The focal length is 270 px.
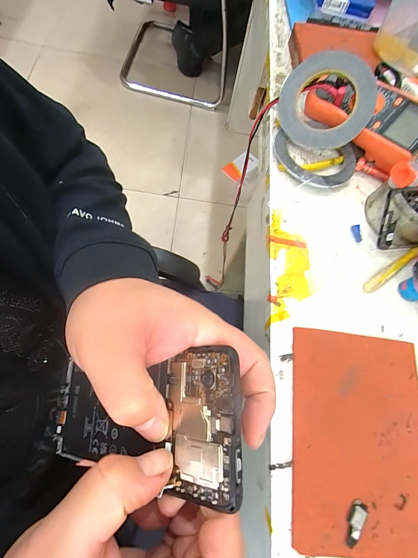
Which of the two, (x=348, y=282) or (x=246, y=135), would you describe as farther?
(x=246, y=135)

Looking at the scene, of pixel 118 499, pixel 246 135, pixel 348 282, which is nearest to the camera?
pixel 118 499

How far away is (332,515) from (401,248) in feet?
1.047

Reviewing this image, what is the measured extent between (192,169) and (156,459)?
1.373 m

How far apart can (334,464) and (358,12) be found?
0.748 metres

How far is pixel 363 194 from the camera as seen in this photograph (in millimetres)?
403

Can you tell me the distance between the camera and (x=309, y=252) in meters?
0.357

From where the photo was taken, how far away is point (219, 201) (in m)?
1.290

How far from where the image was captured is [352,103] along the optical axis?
0.385 meters

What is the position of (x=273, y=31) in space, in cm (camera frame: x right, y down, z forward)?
(12.1, -46.5, 51.6)

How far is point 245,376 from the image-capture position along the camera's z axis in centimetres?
15.9

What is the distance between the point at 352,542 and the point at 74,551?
0.267m

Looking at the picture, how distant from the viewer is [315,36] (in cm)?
49.0

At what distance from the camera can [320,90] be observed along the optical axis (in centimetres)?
40.2

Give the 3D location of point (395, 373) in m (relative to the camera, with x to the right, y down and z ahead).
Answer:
(0.210, 0.106, 0.309)

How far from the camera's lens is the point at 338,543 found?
25.1 cm

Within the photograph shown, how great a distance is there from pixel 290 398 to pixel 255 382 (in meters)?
0.161

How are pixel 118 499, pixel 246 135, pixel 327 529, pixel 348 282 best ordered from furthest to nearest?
pixel 246 135, pixel 348 282, pixel 327 529, pixel 118 499

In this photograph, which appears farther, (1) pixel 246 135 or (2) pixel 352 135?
(1) pixel 246 135

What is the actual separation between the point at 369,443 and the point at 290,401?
3.53 inches

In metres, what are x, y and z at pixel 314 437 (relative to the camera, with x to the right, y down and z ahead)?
(0.106, 0.160, 0.277)

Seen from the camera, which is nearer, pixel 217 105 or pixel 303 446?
pixel 303 446

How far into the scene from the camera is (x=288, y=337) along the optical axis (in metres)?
0.313
